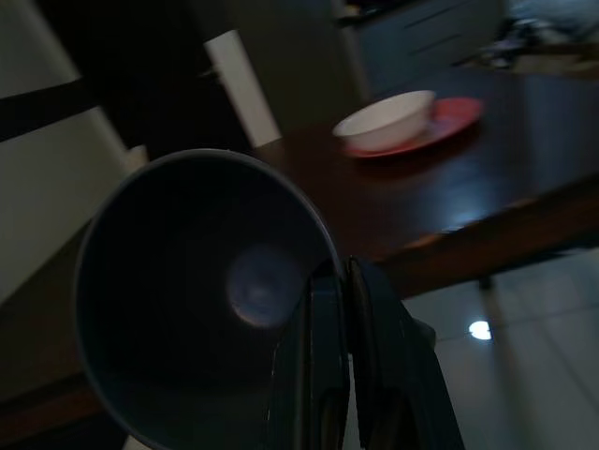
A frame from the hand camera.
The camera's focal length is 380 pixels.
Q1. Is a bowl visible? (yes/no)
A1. yes

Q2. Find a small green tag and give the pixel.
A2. not in the image

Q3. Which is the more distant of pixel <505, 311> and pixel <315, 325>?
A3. pixel <505, 311>

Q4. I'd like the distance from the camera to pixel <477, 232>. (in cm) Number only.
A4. 35.9

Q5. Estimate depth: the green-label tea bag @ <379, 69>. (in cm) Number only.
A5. no green-label tea bag in this image

